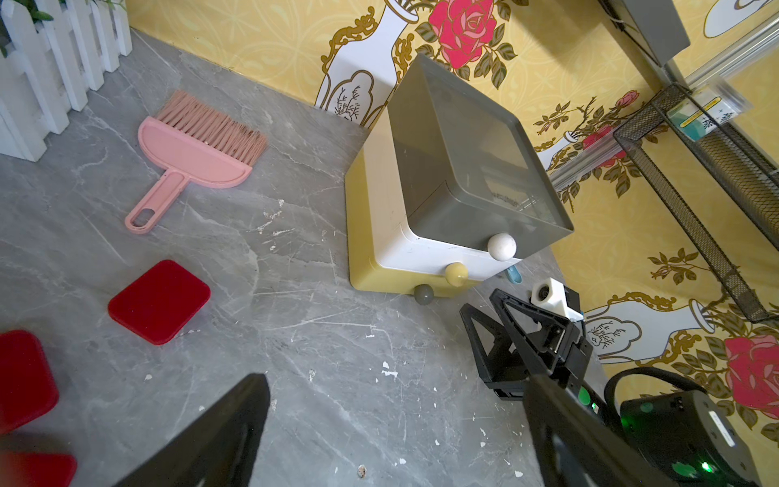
### Distance from the end of the fingers to the pink brush at column 207, row 149, please. No need to be exact. Spell it out.
thirty-eight centimetres

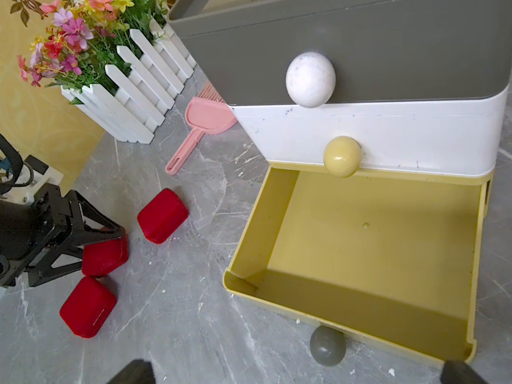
### Distance from the end of the fingers to the white tier at column 441, row 136, please. No need to be exact. Spell it out.
seventeen centimetres

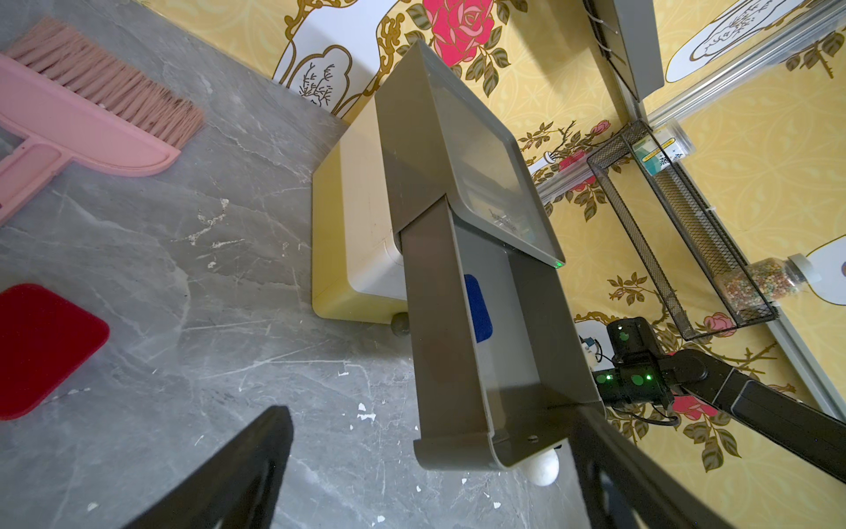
### Distance from the end of the fingers to the pink brush at column 92, row 114, please. No need to be exact. Spell it out.
thirty-six centimetres

